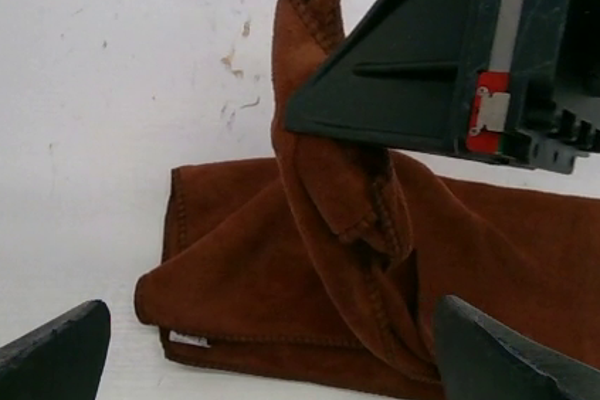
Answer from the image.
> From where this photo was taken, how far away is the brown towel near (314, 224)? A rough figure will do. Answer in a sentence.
From the viewpoint of this photo, the brown towel is 22 cm away.
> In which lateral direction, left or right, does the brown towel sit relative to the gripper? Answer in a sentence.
Relative to my fingers, the brown towel is on my right.
